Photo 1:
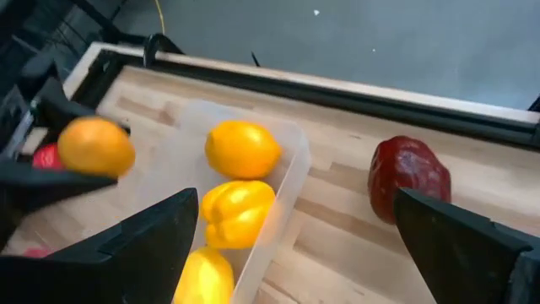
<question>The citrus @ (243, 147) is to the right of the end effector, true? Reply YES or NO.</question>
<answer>NO</answer>
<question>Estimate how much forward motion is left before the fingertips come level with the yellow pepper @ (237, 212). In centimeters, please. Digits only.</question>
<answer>14</answer>
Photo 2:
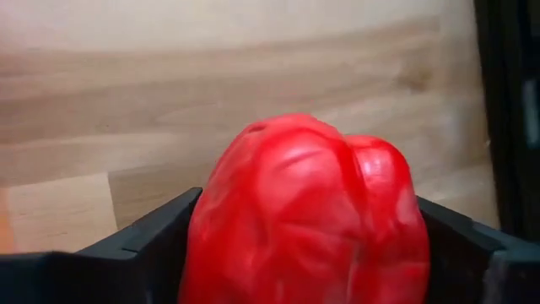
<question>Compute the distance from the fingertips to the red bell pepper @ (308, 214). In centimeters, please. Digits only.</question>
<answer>5</answer>
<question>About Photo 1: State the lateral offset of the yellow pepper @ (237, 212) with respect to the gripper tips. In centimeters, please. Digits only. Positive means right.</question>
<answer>-5</answer>
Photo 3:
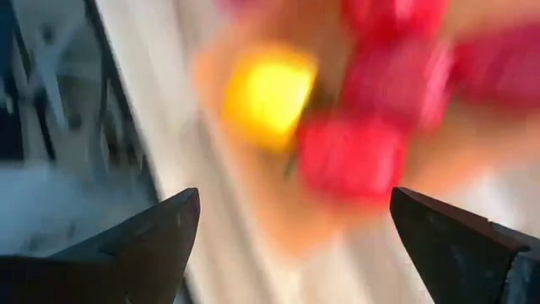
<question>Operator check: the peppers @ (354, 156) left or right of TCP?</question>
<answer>right</answer>
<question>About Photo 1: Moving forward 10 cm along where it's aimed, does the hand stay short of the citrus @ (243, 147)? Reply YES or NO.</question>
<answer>YES</answer>
